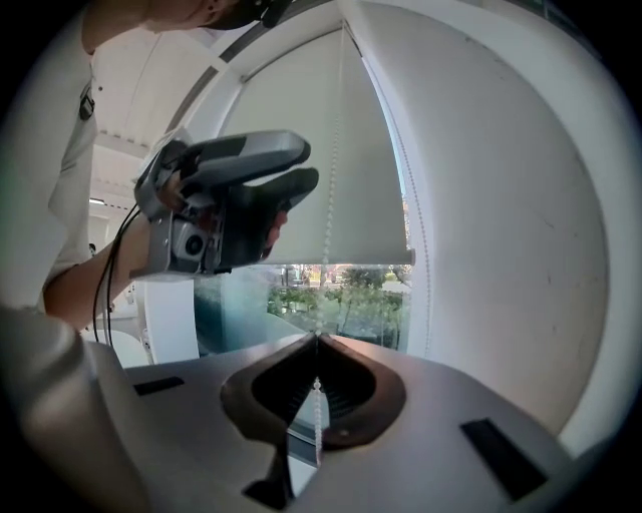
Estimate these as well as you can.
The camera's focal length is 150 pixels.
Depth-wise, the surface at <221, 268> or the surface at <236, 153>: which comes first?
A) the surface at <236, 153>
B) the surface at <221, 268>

A

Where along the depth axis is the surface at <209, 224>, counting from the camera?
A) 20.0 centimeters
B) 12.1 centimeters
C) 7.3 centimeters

B

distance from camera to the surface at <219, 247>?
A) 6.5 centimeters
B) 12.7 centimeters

B

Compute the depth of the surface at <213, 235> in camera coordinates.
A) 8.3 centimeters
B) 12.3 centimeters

B

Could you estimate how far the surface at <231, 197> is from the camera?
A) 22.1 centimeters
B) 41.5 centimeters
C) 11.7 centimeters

C

